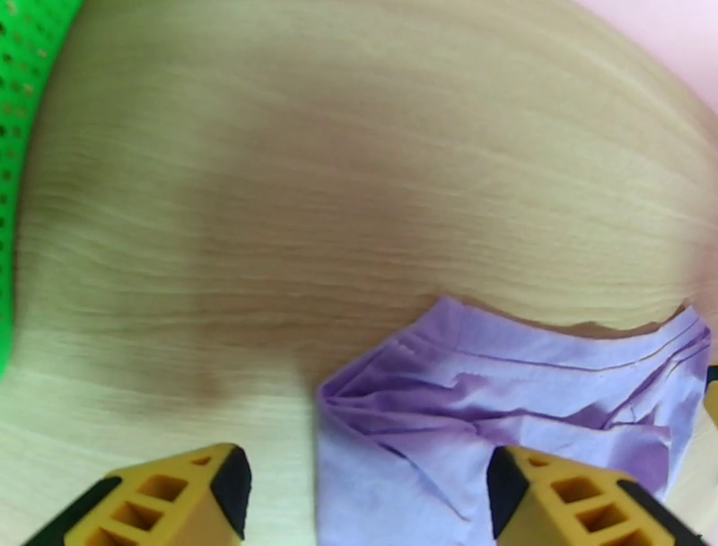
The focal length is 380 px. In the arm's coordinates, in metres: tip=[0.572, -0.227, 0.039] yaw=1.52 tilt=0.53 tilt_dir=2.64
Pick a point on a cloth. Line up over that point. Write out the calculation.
Cloth: pixel (415, 418)
Where the gripper would land: (352, 431)
Gap right in the picture ≈ 0.021 m
Gap up in the picture ≈ 0.003 m
Picture right, in the arm's axes = (cos(yaw), sin(yaw)) = (cos(1.52), sin(1.52)) = (0.051, 0.999)
Picture up, in the arm's axes = (-sin(yaw), cos(yaw)) = (-0.999, 0.051)
Move = gap right × picture right + gap up × picture up = 0.021 × (0.051, 0.999) + 0.003 × (-0.999, 0.051) = (-0.002, 0.021) m
Goal = tip + move = (0.572, -0.227) + (-0.002, 0.021) = (0.570, -0.206) m
Length of the move = √((-0.002)² + 0.021²) = 0.021 m
Lined up to begin with (within 0.02 m)? 0.021 ≥ 0.02, so no
